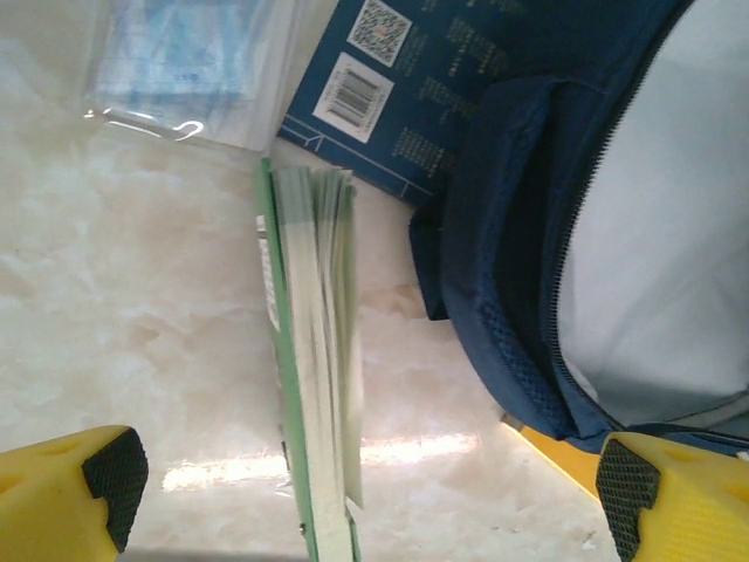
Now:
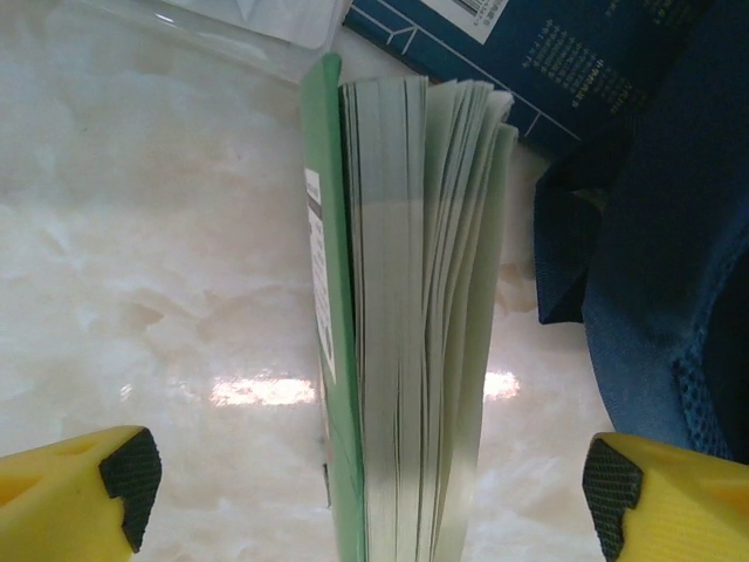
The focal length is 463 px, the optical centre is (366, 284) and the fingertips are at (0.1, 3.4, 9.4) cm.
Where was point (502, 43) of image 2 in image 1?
[377, 142]
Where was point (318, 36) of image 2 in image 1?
[261, 144]
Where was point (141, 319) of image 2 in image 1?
[143, 337]
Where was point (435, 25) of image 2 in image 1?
[334, 134]
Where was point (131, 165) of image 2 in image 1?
[139, 229]
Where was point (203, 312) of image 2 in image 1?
[188, 329]
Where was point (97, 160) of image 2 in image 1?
[116, 227]
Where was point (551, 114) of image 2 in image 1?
[415, 182]
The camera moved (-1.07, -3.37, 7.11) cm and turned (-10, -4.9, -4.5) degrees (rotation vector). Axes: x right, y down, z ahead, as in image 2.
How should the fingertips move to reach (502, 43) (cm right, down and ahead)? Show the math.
In image 1: (377, 142)
Lens distortion: small
Corrected for the turn = (377, 142) rotated by (10, 4.9, 4.5) degrees = (435, 49)
Parallax in x = 435 - 502 = -67 px
Pixels from centre = 435 - 366 = 69 px
Depth = (focal length * move right - pixels from centre * move ahead) / parallax = (463 * (-1.07) - 69 * 7.11) / (-67) = (-495.41 - 490.59) / (-67) = -986 / (-67) = 14.7 cm
Right of the camera ≈ 4.4 cm
Down from the camera ≈ -7.8 cm
Offset = (right, down, depth) - fingertips = (4.4, -7.8, 14.7) - (0.1, 3.4, 9.4) = (4.3, -11.2, 5.3) cm
Between the fingers? no
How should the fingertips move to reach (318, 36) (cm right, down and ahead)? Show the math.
In image 1: (261, 144)
Lens distortion: small
Corrected for the turn = (261, 144) rotated by (10, 4.9, 4.5) degrees = (311, 46)
Parallax in y = 46 - 36 = 10 px
Pixels from centre = 46 - 284 = -238 px
Depth = (focal length * move down - pixels from centre * move ahead) / parallax = (463 * (-3.37) - (-238) * 7.11) / 10 = (-1560.31 - (-1692.18)) / 10 = 131.87 / 10 = 13.2 cm
Right of the camera = (x - centre x) * depth / focal length = (318 - 366) * 13.2 / 463 = -1.4 cm
Down from the camera = (y - centre y) * depth / focal length = (36 - 284) * 13.2 / 463 = -7.1 cm
Offset = (right, down, depth) - fingertips = (-1.4, -7.1, 13.2) - (0.1, 3.4, 9.4) = (-1.5, -10.5, 3.8) cm
Between the fingers? no
